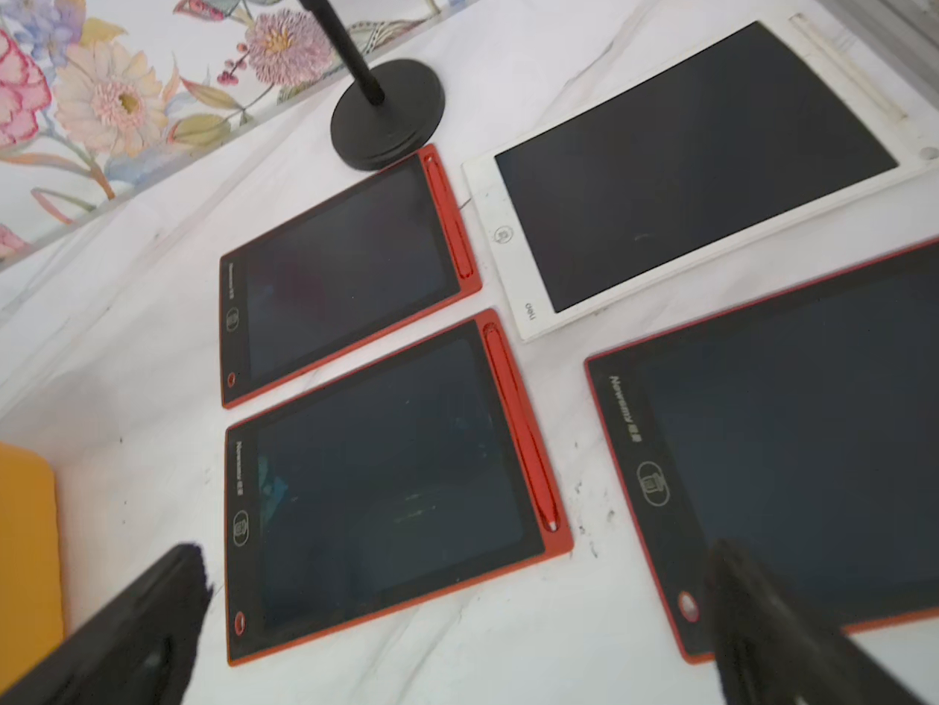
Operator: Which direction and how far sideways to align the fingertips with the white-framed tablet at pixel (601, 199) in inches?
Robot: right: 4.1 inches
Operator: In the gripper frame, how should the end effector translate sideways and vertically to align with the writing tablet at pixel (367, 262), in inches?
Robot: left: 2.7 inches / down: 2.6 inches
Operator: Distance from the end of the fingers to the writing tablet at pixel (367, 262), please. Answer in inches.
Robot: 12.6 inches
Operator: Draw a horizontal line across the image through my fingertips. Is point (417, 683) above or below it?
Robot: below
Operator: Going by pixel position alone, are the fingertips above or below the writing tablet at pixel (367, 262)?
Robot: below
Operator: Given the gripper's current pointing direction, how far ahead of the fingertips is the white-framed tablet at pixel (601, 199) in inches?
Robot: 10.9 inches
